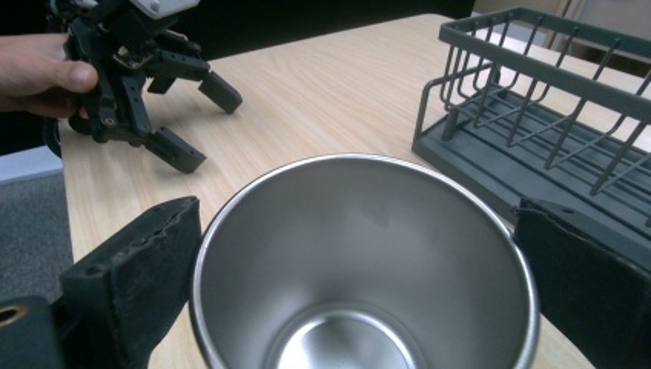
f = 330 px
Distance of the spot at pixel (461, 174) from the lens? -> 25.0 cm
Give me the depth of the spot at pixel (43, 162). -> 124.6 cm
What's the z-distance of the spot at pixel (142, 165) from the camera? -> 27.6 cm
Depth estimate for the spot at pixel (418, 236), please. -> 10.8 cm
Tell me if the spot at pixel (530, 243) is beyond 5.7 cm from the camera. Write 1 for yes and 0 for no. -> 1
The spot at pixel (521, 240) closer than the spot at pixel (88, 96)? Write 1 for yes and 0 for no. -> 1
